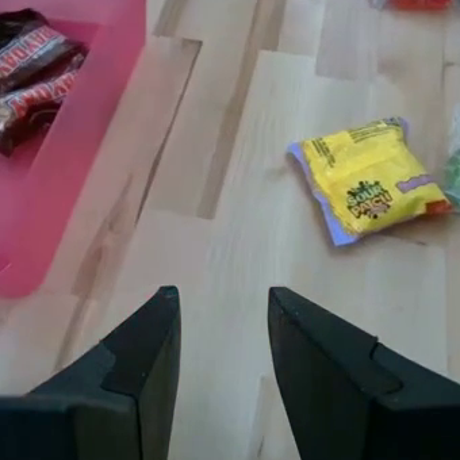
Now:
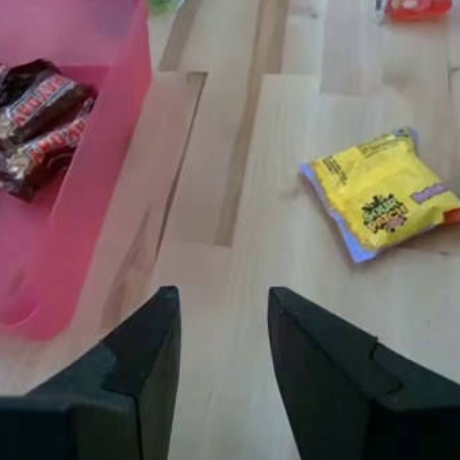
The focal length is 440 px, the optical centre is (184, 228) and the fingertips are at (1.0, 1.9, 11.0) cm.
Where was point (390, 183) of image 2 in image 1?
[377, 170]
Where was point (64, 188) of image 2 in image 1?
[45, 145]
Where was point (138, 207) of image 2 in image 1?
[121, 173]
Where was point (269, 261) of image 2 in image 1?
[251, 238]
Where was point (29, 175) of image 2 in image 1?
[9, 127]
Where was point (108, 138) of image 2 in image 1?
[96, 98]
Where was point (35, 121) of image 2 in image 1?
[20, 72]
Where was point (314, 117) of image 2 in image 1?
[307, 97]
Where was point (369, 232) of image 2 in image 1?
[351, 216]
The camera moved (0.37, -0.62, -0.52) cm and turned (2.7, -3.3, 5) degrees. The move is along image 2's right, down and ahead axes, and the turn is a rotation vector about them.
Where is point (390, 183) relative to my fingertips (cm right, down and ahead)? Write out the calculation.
In image 1: (377, 170)
Lens distortion: small, but there's too little parallax to triangulate reliably
Depth by eye ≈ 25.1 cm
Right of the camera = (x − centre x) × depth / focal length = (390 − 184) × 25.1 / 440 = 11.8 cm
Down from the camera = (y − centre y) × depth / focal length = (183 − 228) × 25.1 / 440 = -2.6 cm
From the fingertips = (right, down, depth) − fingertips = (11.8, -2.6, 25.1) − (1.0, 1.9, 11.0) = (10.8, -4.5, 14.1) cm
Between the fingers? no
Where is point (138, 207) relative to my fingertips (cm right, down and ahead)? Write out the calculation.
In image 1: (121, 173)
Lens distortion: small
Without the rotation = (121, 173) rotated by (-2.7, 3.3, -5) degrees = (143, 199)
Parallax in y = 199 − 207 = -8 px, too small to triangulate
Depth by eye ≈ 29.1 cm
Right of the camera = (x − centre x) × depth / focal length = (138 − 184) × 29.1 / 440 = -3.0 cm
Down from the camera = (y − centre y) × depth / focal length = (207 − 228) × 29.1 / 440 = -1.4 cm
From the fingertips = (right, down, depth) − fingertips = (-3.0, -1.4, 29.1) − (1.0, 1.9, 11.0) = (-4.0, -3.3, 18.1) cm
Between the fingers? no
